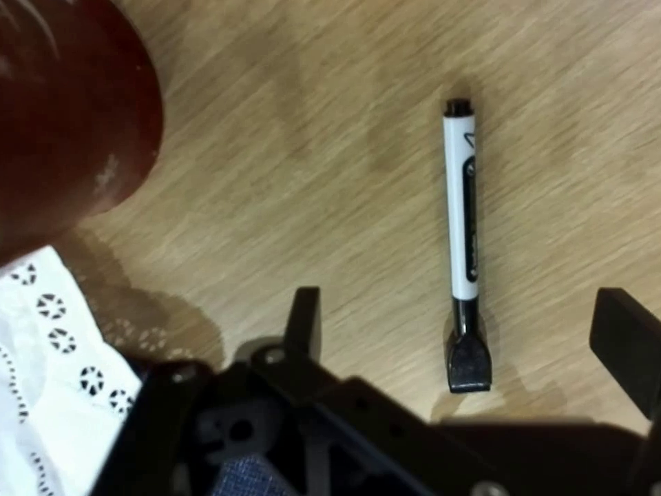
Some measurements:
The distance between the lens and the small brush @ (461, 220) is 7.1 in.
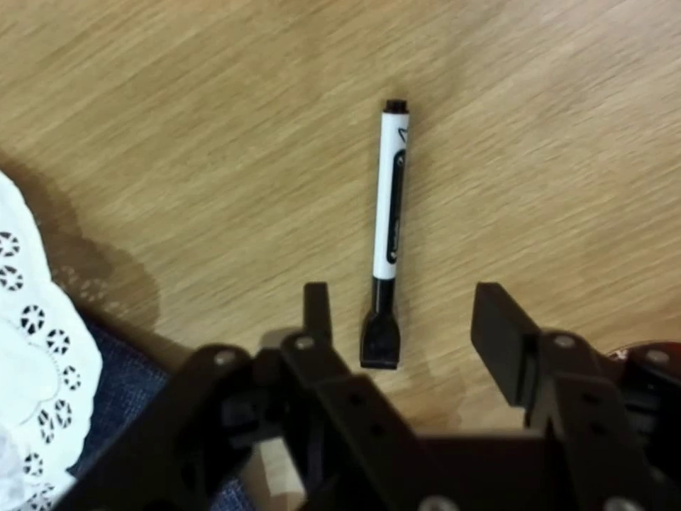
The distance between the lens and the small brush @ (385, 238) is 8.8 in.
